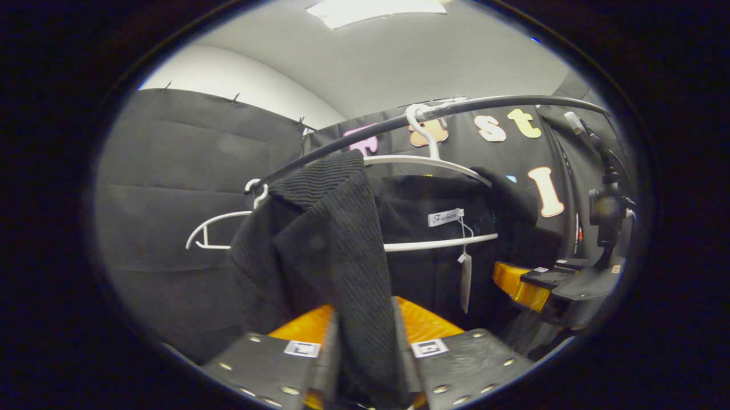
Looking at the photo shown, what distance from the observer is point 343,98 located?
2241 mm

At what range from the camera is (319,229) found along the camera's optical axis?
126mm

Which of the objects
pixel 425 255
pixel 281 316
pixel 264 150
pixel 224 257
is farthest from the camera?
pixel 264 150

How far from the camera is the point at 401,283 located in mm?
184

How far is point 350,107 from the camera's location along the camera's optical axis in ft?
8.07

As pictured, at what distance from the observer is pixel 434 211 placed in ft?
0.67

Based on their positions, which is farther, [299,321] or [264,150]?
[264,150]

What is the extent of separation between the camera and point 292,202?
0.13 meters

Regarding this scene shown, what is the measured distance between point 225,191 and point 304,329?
0.93 m

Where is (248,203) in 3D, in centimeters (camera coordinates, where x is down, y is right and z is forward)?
(-2.3, -60.3, 81.5)

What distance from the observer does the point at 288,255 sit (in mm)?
127

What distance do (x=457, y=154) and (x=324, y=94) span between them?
2.23m

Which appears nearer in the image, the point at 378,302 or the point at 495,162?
the point at 378,302

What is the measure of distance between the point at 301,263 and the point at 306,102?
2.29 metres

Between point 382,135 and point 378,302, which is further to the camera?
point 382,135

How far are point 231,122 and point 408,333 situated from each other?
1.28 metres

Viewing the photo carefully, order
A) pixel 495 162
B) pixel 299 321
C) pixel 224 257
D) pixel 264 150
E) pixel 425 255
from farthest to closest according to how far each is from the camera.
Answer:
pixel 264 150 > pixel 495 162 > pixel 224 257 > pixel 425 255 > pixel 299 321

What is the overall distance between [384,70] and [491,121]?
1.71 m

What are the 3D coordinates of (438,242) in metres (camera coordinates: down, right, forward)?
(0.044, 0.081, 0.183)

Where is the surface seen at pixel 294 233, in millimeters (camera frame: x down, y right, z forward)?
(23, -52, 129)

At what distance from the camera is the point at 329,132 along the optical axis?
1251 millimetres

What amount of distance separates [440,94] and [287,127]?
90.50 inches

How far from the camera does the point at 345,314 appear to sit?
9.8 cm
